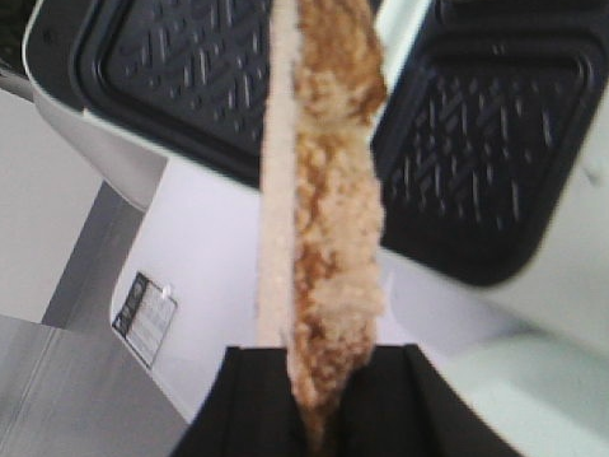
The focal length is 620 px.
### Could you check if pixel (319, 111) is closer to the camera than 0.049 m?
No

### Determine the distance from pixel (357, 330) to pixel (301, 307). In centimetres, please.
1.0 cm

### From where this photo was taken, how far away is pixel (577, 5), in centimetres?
25.8 cm or so.

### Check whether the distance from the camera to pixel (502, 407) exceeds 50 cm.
No

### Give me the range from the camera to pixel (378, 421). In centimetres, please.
Roughly 9.0 cm.

